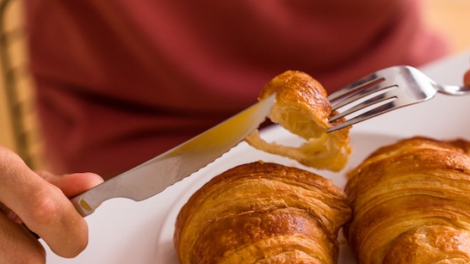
What is the direct line distance between the knife at pixel <176, 160> and the croissant at pixel <304, 123>? A rough figure will do. Say it as you would aloud.
three inches

Check whether the croissant at pixel <304, 123> measures more than 4 inches from side to side. Yes or no?
no

What's the camera's distance to the fork? A rough figure will do. Say it as you would aloud.
twenty-four inches

